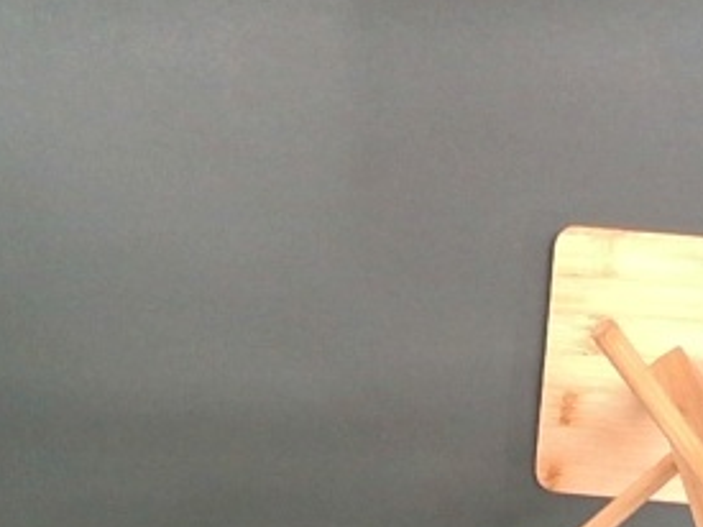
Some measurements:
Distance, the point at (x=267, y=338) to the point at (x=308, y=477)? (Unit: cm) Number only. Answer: 9.0
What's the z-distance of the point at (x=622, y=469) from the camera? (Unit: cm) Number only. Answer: 57.8
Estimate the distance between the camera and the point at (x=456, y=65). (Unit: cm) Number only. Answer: 57.8
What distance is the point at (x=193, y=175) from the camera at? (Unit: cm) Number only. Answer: 61.7
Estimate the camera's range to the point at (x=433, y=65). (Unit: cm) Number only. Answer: 58.1
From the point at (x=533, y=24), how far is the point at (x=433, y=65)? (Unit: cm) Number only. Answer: 6.3
